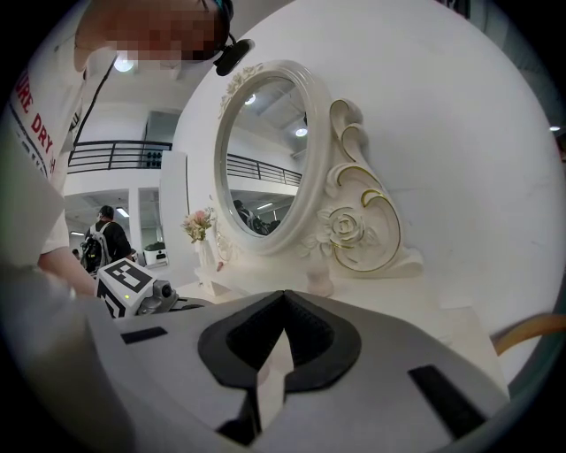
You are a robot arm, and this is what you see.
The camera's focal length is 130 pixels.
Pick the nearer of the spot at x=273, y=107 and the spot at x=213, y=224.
The spot at x=273, y=107, by the look of it.
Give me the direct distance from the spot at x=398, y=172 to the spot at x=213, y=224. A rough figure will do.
Looks like 27 in.
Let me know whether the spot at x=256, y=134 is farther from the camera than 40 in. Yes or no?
No.
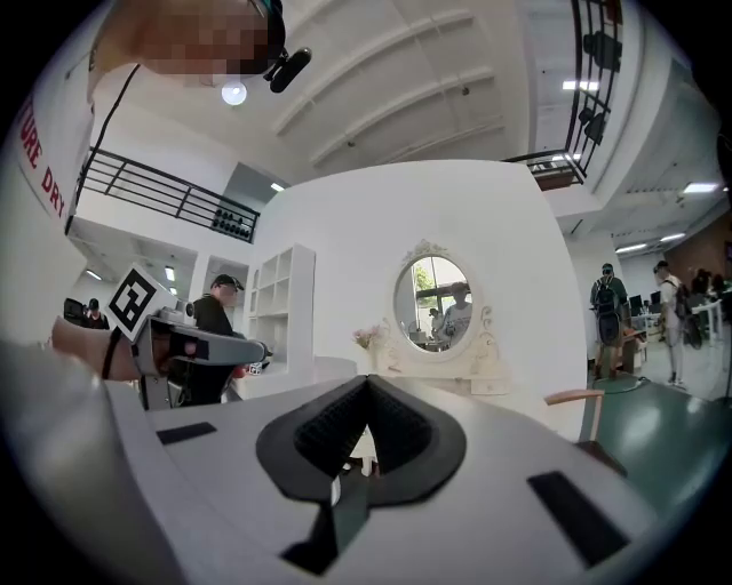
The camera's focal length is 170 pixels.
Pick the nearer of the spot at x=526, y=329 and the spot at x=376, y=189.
The spot at x=526, y=329, by the look of it.
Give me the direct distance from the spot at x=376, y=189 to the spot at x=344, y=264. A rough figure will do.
Looks like 29 in.
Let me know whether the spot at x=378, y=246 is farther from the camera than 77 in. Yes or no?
No.
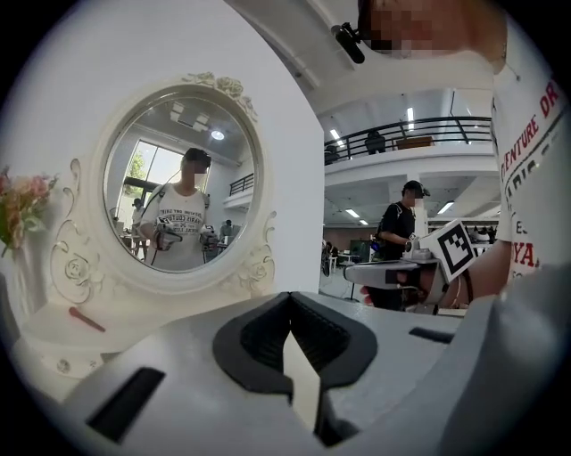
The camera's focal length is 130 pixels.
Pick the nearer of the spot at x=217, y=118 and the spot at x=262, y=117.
The spot at x=217, y=118, by the look of it.
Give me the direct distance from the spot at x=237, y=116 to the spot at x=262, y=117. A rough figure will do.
Looks like 4 in.
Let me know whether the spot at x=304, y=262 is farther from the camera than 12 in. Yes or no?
Yes.
